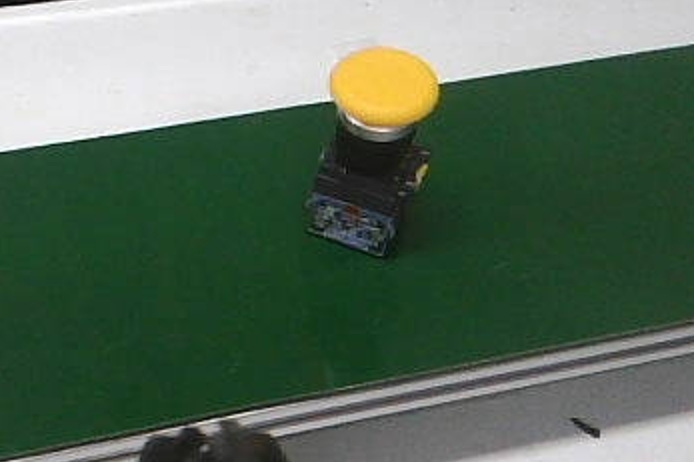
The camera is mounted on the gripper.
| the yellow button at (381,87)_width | 3.5 cm |
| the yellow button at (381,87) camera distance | 32.9 cm |
